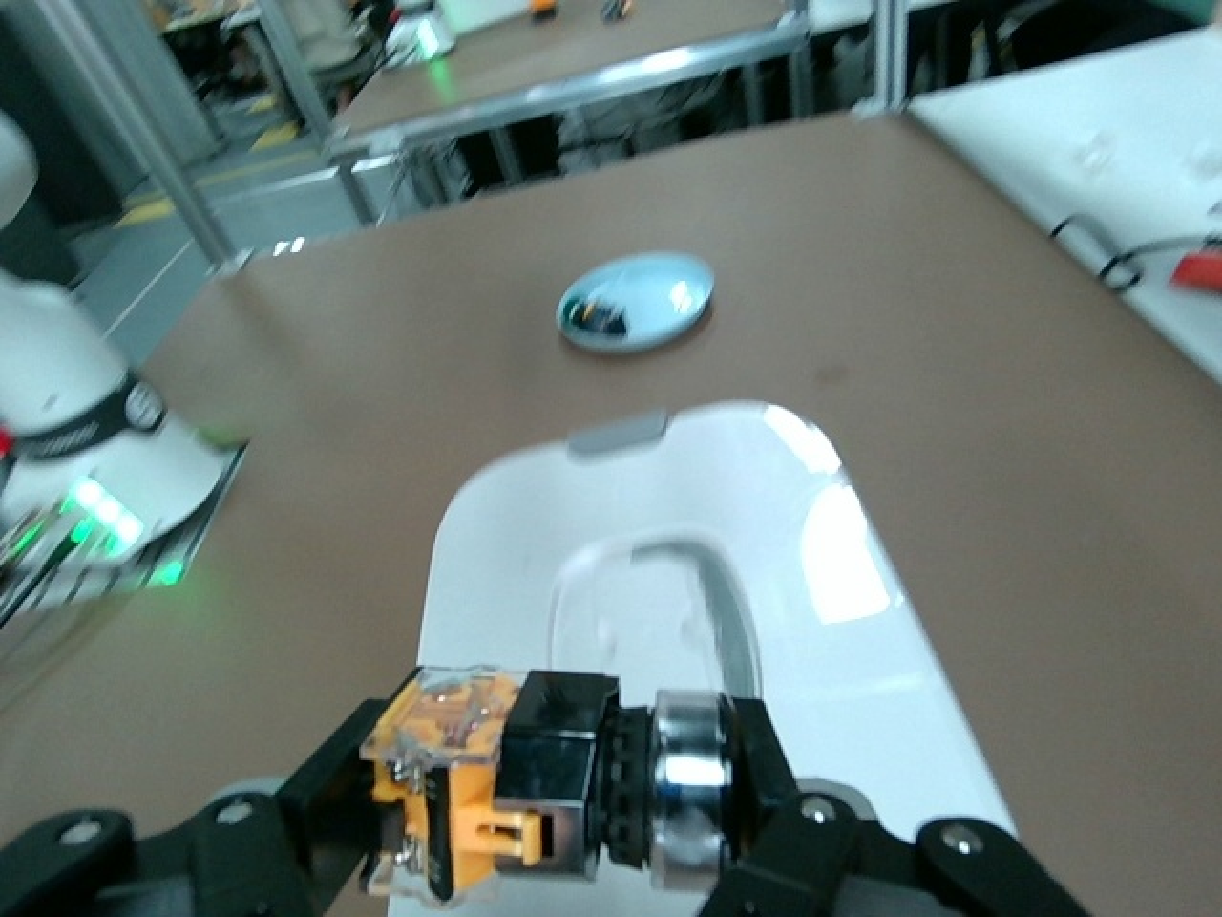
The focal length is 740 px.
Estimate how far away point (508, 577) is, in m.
0.409
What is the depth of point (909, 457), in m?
0.610
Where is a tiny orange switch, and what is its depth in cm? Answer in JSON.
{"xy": [1190, 272], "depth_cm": 70.0}
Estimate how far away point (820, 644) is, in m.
0.338
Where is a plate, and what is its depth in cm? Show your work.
Pixel: (634, 304)
Edge pixels: (559, 322), (712, 284)
Size in the image = √((712 − 559)² + (322 − 284)²) = 158 px
Real size ≈ 18.3 cm
Distance from the camera = focal length × real size / size in the image = 740 × 18.3 / 158 = 85.7 cm
